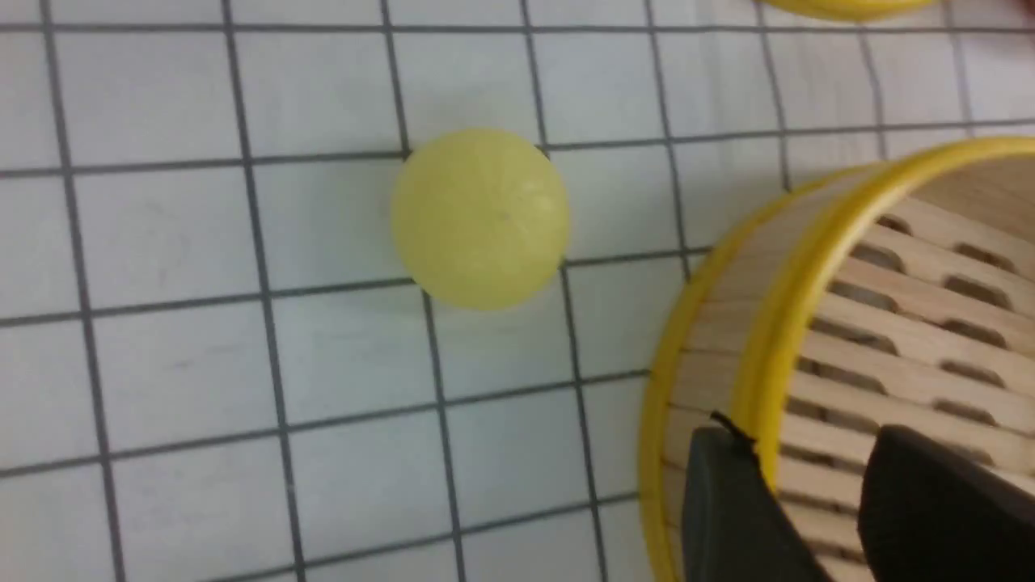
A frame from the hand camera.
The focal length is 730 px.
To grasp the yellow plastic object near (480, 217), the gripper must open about 54 mm.
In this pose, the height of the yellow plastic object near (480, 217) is 41 mm.
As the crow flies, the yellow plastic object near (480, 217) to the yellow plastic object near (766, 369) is 95 mm.
